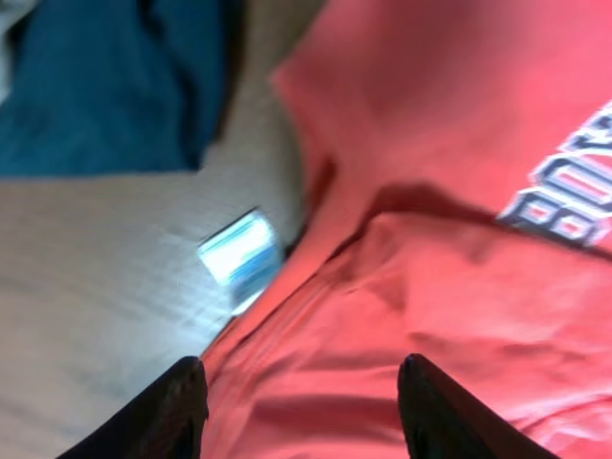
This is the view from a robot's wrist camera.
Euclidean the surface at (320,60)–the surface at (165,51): 2.5 in
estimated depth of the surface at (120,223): 7.5 in
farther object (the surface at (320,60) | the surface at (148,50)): The surface at (320,60)
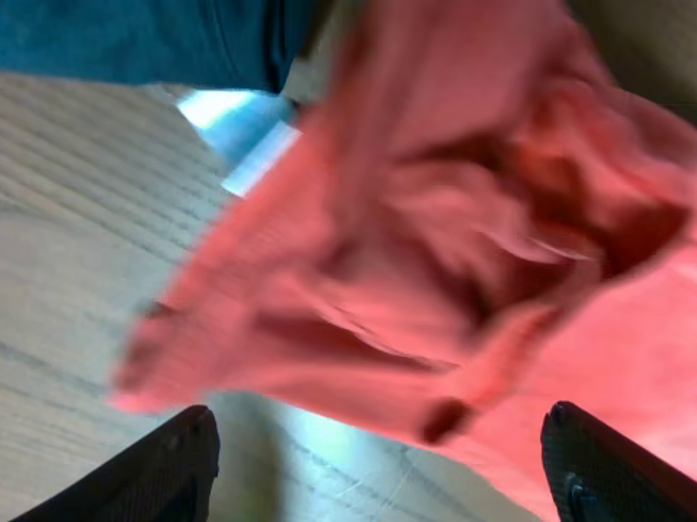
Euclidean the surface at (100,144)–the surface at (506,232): 6.0 in
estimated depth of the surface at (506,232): 6.9 in
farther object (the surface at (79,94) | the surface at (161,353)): The surface at (161,353)
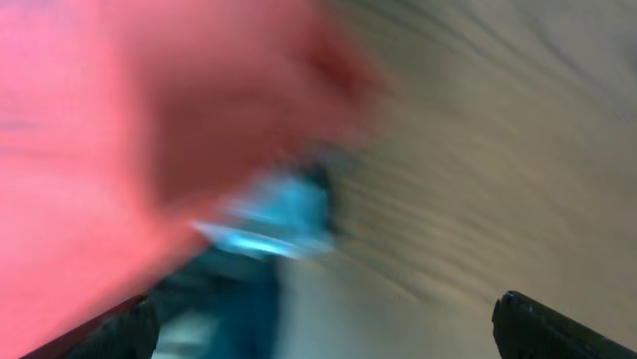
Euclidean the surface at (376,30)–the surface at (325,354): 9.9 in
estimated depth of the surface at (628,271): 12.0 in
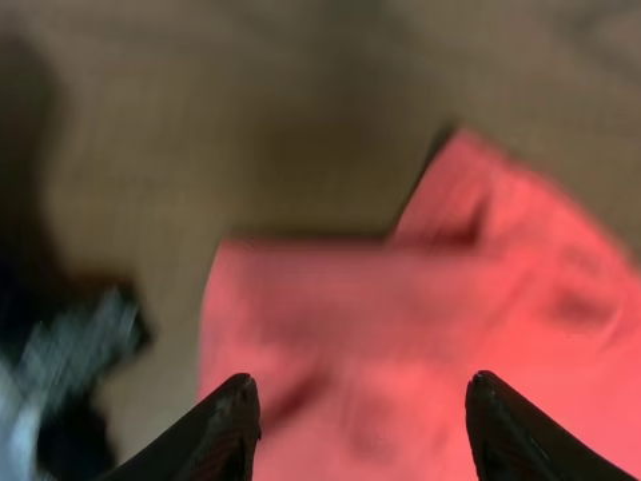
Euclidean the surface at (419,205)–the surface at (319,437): 4.6 in
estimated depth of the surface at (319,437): 7.7 in
